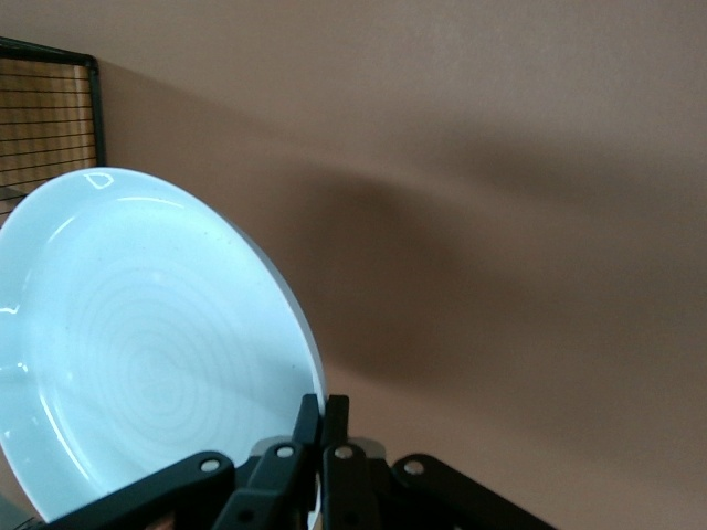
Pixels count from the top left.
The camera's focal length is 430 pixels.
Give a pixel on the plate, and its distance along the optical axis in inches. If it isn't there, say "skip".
(x=144, y=331), 7.9 inches
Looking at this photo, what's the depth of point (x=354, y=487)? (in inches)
Somewhere near 3.9 inches.
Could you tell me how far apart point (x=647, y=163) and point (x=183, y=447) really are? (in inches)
They're about 13.5 inches apart.
